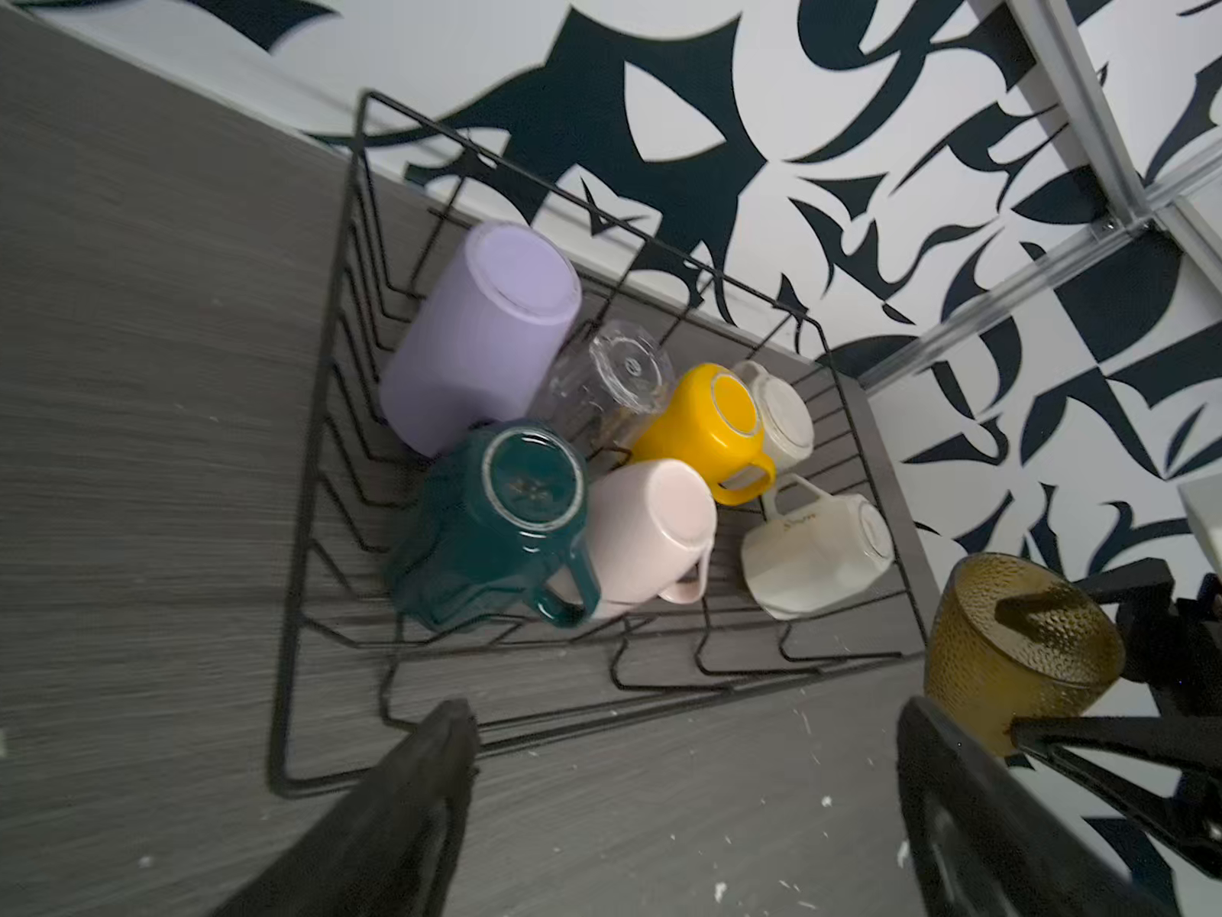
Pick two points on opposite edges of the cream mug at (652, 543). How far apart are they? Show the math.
Physical size: about 7.6 cm
Edge pixels: (644, 462), (658, 596)
Size in pixels = sqrt((658 - 644)^2 + (596 - 462)^2) = 135 px
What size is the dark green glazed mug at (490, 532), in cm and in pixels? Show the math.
Physical size: about 9.0 cm
Edge pixels: (487, 427), (493, 615)
Size in pixels = sqrt((493 - 487)^2 + (615 - 427)^2) = 188 px
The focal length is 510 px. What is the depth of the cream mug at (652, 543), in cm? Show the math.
Depth = focal length * physical size / size in pixels = 510 * 7.6 / 135 = 28.7 cm
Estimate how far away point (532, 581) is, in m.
0.236
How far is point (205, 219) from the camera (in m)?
0.319
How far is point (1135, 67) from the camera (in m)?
0.523
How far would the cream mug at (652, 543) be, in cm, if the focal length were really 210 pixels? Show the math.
Depth = focal length * physical size / size in pixels = 210 * 7.6 / 135 = 11.8 cm
